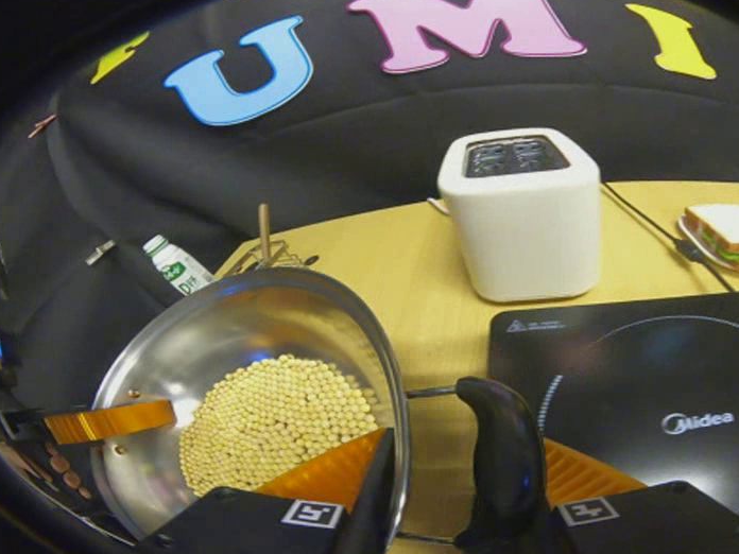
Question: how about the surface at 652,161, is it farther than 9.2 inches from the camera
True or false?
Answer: True.

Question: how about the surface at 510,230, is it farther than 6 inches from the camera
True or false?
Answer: True.

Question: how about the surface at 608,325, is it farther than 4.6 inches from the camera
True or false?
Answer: True.

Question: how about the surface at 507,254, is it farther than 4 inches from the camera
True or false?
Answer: True.

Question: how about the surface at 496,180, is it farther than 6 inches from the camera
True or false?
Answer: True.

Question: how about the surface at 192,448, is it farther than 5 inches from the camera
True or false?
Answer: True.

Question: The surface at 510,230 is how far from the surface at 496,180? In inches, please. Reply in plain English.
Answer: I'd say 1.9 inches.

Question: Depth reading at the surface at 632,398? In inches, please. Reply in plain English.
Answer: 5.3 inches from the camera.

